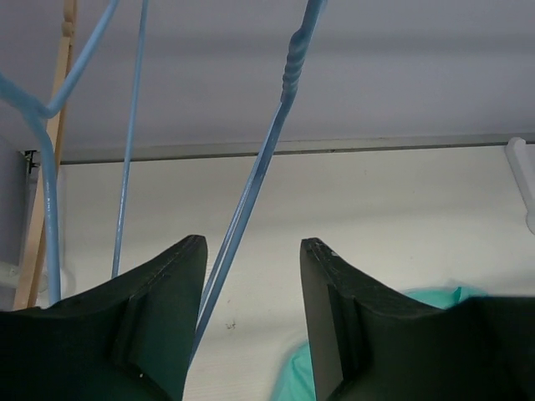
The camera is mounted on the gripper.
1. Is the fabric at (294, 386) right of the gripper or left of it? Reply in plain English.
Compared with the jaws, the fabric at (294, 386) is off to the right.
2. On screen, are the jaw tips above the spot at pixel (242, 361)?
Yes.
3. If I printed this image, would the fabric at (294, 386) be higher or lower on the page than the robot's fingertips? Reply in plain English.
In the image, the fabric at (294, 386) appears lower than the robot's fingertips.
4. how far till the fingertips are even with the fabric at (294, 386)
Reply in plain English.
Counting only the direction the gripper points, the fabric at (294, 386) is ahead of the jaw tips by 1.4 cm.
